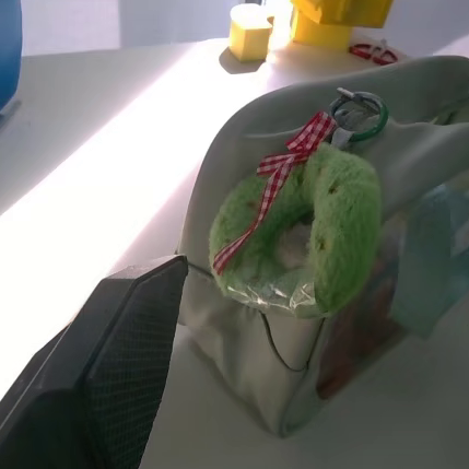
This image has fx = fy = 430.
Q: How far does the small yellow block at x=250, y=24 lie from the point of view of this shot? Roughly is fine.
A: 61 centimetres.
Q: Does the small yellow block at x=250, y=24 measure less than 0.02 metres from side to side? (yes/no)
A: No.
